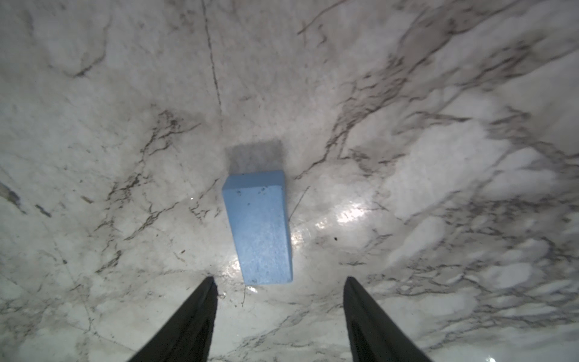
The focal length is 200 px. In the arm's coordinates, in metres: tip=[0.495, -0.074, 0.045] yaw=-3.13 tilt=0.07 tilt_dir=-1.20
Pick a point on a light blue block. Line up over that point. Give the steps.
Light blue block: pixel (260, 231)
Spot straight below the gripper: (280, 260)
Gap right in the picture ~ -0.010 m
Gap up in the picture ~ 0.019 m
Picture right, in the arm's axes = (cos(yaw), sin(yaw)) = (cos(-3.13), sin(-3.13)) = (-1.000, -0.012)
Picture up, in the arm's axes = (-sin(yaw), cos(yaw)) = (0.012, -1.000)
Move = gap right * picture right + gap up * picture up = -0.010 * (-1.000, -0.012) + 0.019 * (0.012, -1.000) = (0.010, -0.019) m
Target = tip + move = (0.495, -0.074) + (0.010, -0.019) = (0.505, -0.093) m
Distance to move = sqrt(0.010**2 + (-0.019)**2) = 0.021 m
Lined up already (within 0.02 m)? 0.021 >= 0.02, so no
